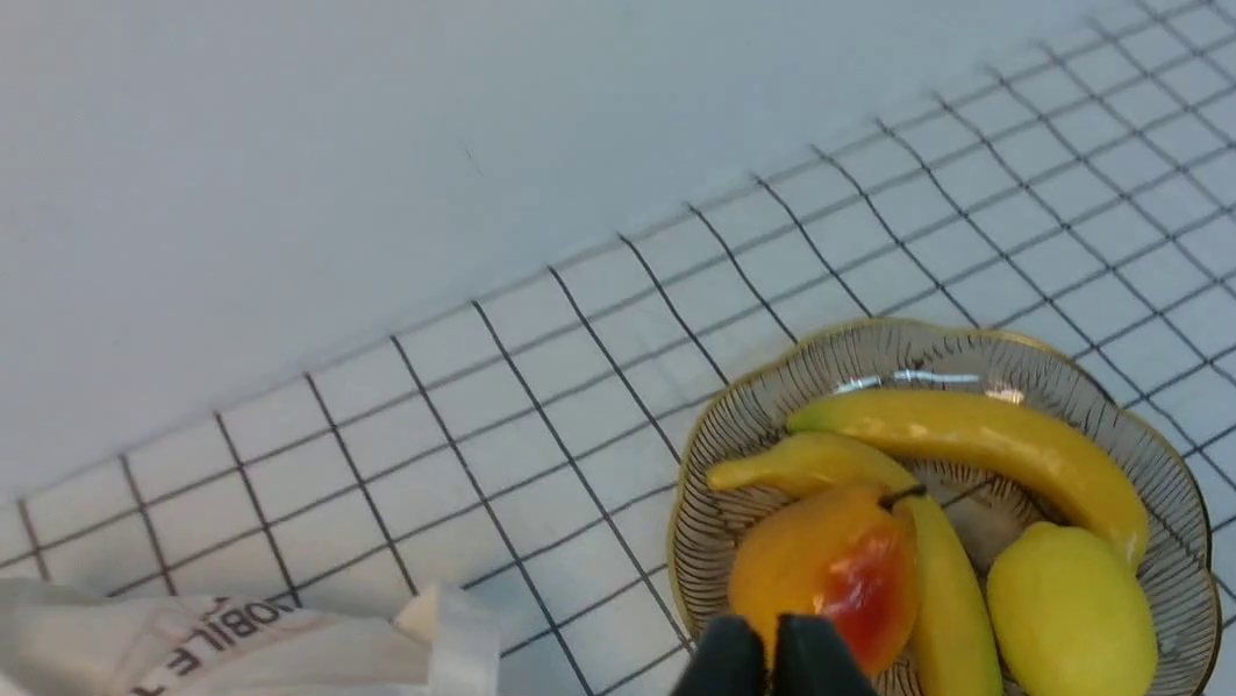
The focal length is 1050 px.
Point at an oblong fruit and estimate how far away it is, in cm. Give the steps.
Pixel: (973, 428)
Endpoints: (846, 393), (1147, 515)
Apparent span = sqrt((1147 - 846)^2 + (515 - 393)^2) = 325 px
Real span: about 15.6 cm
Depth = focal length * real span / apparent span = 1050 * 15.6 / 325 = 50.4 cm
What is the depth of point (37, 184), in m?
0.40
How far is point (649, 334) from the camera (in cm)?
59.3
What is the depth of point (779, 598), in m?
0.42
